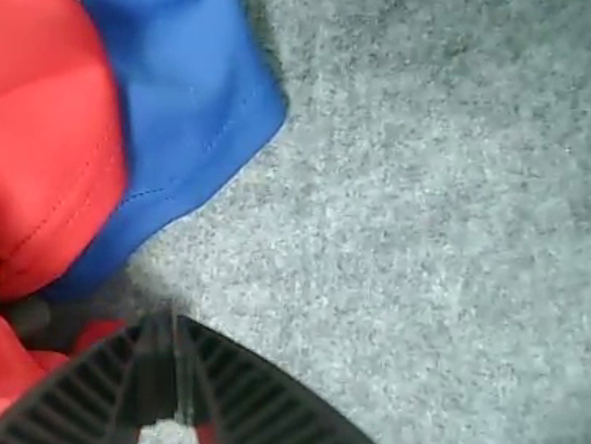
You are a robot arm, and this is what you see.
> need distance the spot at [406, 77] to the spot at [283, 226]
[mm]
Around 60 millimetres, point to point.
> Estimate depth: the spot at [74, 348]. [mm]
Somewhere near 236 millimetres.
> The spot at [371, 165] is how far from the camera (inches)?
Maybe 8.9 inches.
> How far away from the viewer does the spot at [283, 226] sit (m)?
Looks like 0.230 metres.
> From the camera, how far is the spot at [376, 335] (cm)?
Around 24.0 centimetres.
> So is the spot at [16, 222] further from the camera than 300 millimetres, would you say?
no
